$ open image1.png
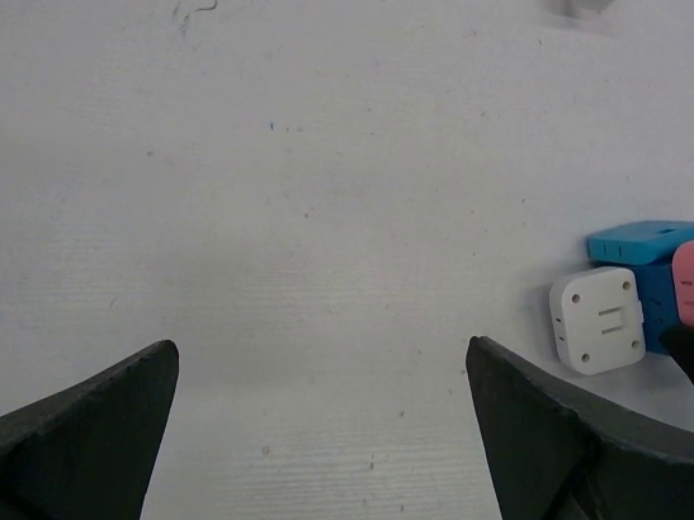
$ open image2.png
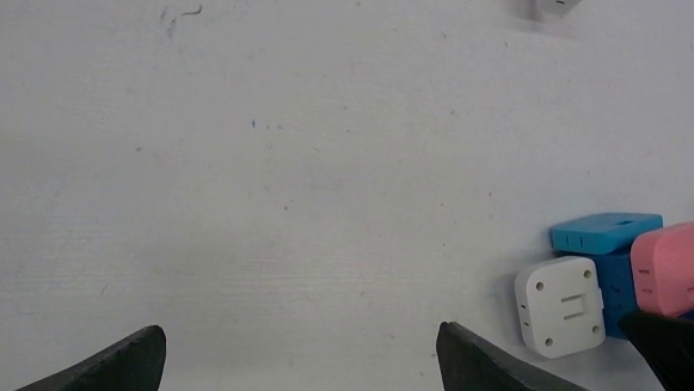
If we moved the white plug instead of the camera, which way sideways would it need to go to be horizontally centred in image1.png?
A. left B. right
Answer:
A
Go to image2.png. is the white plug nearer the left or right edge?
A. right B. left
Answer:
A
